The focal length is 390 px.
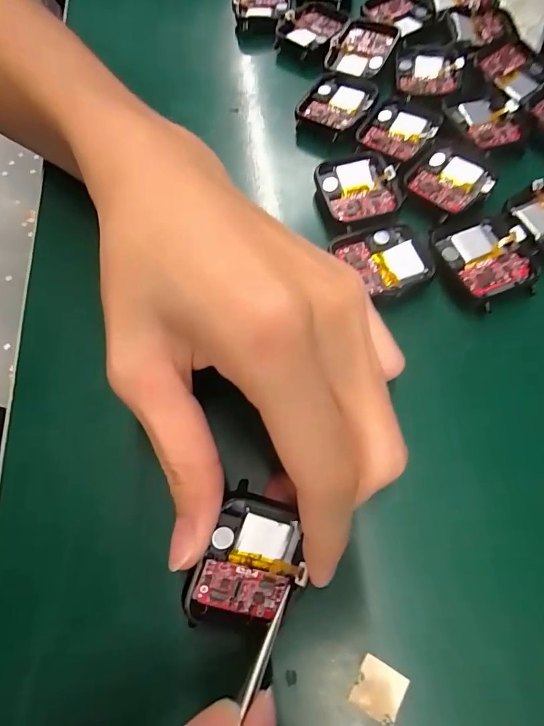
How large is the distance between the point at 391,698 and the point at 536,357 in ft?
0.529

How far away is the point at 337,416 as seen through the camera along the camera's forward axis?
0.357 feet

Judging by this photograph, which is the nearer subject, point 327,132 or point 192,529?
point 192,529

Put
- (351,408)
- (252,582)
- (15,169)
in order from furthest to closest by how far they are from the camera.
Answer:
(15,169)
(252,582)
(351,408)

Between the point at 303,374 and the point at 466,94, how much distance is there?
216 millimetres

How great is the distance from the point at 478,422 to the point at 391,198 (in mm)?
127

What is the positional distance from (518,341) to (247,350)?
0.159 m

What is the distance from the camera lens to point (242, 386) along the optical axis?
106 millimetres

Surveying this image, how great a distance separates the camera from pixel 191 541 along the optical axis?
12.2 cm

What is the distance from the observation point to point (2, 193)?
1.318 m

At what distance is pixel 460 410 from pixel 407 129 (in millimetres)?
155

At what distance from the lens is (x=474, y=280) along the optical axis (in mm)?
177

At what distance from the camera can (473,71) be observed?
223 mm

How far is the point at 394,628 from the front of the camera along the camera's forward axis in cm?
23.2

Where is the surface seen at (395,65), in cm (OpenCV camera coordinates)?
(7.3, -17.5, 23.3)

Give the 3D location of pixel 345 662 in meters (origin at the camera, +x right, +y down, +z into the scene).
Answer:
(0.045, 0.183, 0.241)

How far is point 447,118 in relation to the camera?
0.212 m

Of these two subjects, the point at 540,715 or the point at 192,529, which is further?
the point at 540,715

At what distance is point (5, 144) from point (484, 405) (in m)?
1.610

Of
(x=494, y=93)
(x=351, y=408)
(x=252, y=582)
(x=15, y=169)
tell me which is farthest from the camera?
(x=15, y=169)

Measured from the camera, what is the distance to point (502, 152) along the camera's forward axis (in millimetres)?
205

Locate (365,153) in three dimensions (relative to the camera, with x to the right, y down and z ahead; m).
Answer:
(0.048, -0.109, 0.205)
